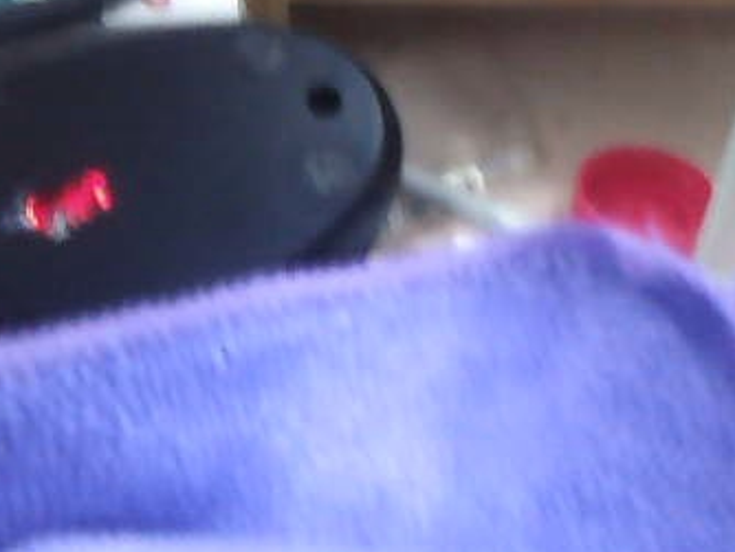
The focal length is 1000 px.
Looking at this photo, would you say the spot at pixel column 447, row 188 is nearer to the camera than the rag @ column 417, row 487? No
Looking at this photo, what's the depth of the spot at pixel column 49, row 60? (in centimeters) 17.3 centimeters
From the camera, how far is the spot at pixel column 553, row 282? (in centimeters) 13.0 centimeters
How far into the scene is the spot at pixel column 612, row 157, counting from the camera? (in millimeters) 222 millimeters
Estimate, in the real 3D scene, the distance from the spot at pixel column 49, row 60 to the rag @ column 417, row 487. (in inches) 3.8 inches
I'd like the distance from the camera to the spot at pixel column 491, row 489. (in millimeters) 127 millimeters
